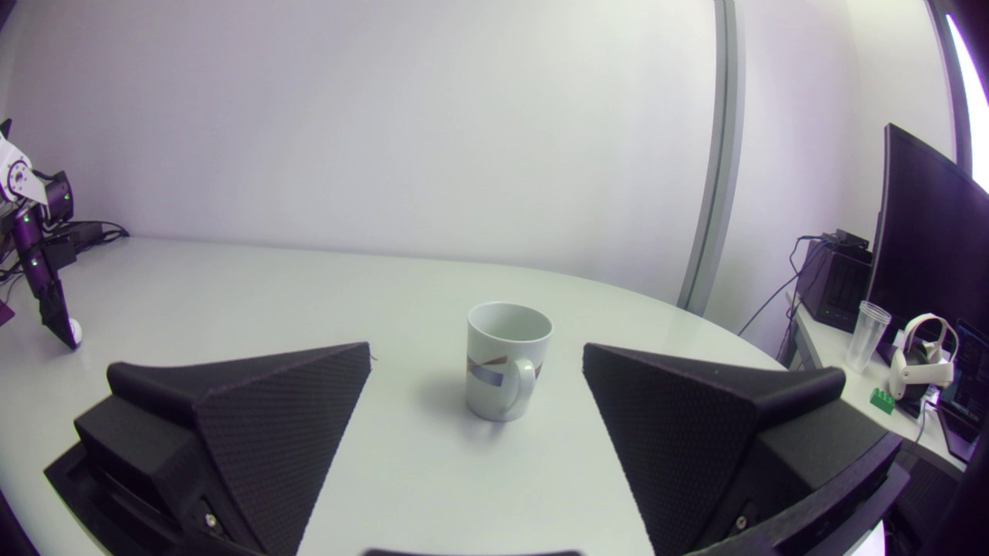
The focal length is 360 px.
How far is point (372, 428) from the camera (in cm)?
29.0
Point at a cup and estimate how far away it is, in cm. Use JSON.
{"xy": [510, 329], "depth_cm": 36.3}
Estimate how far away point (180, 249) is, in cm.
64.4
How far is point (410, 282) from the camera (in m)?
0.65
